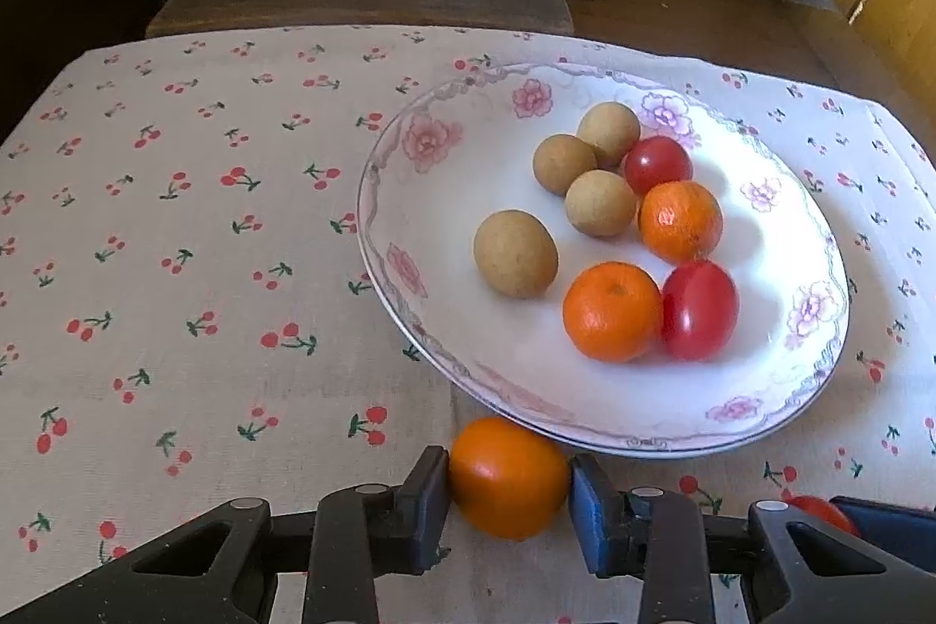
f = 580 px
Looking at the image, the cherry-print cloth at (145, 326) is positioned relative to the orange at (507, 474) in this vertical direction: up.
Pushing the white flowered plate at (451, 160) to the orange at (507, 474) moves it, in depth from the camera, closer
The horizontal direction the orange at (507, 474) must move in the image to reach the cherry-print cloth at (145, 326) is left.
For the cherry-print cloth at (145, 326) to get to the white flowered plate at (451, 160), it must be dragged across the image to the right.
